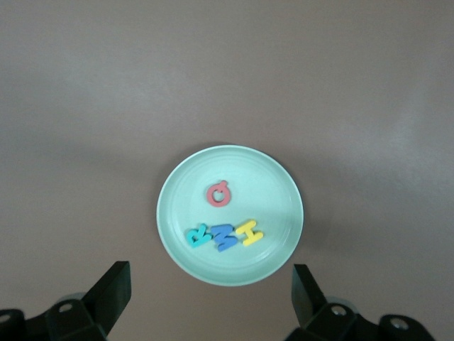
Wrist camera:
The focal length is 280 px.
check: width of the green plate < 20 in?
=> yes
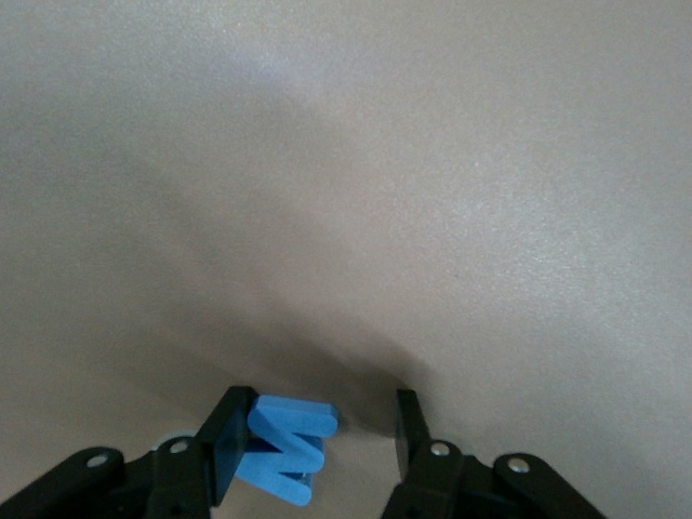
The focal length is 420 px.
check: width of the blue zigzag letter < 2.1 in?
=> yes
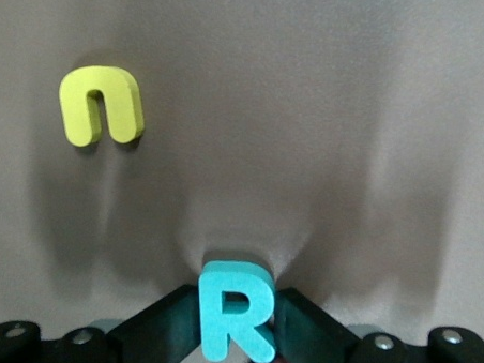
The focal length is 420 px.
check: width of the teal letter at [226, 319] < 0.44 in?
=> no
